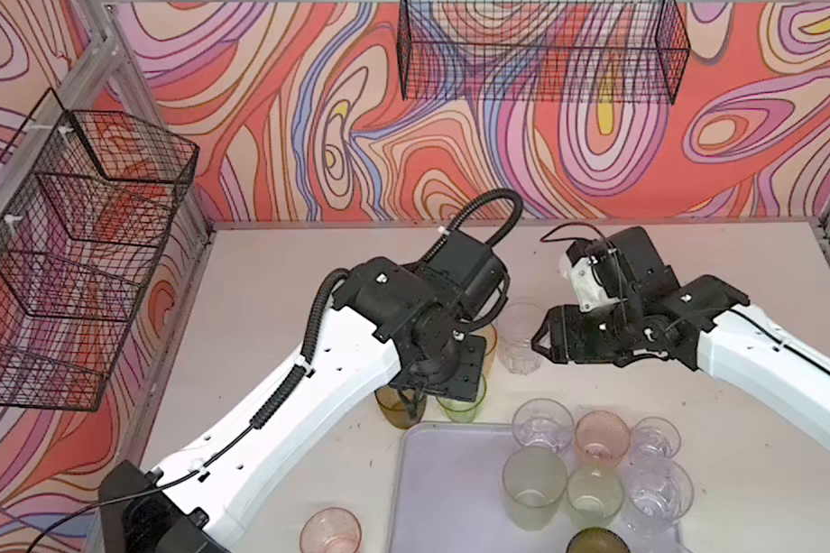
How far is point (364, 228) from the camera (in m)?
1.26
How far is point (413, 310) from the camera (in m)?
0.51
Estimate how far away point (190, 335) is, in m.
1.08
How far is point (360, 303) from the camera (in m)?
0.51
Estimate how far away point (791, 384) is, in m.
0.53
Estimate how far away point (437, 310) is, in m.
0.52
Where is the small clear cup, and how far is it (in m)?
(653, 437), 0.898 m
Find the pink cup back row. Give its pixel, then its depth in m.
(602, 437), 0.923 m
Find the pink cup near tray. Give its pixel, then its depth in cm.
(330, 539), 86.2 cm
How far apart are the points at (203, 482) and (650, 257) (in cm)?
45.0
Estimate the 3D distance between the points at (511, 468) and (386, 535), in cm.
20.1
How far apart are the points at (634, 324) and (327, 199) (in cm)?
74.7
